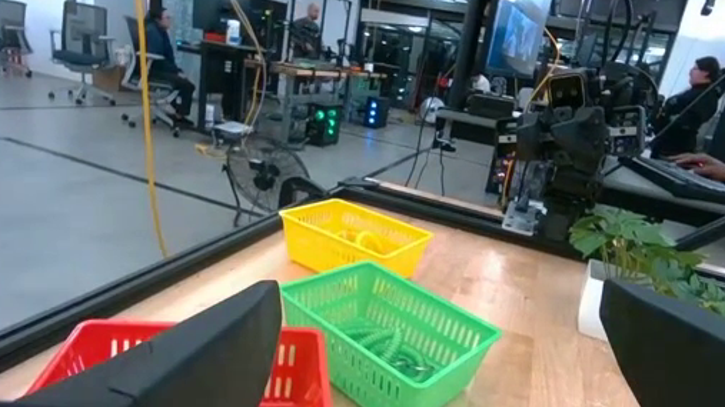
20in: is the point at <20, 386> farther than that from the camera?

no

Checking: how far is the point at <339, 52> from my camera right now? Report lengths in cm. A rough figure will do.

449cm

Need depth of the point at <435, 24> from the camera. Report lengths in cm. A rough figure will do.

428cm

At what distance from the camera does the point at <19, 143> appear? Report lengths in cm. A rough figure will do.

354cm

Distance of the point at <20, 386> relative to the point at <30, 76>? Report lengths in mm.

5974mm

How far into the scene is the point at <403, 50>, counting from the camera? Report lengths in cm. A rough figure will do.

443cm

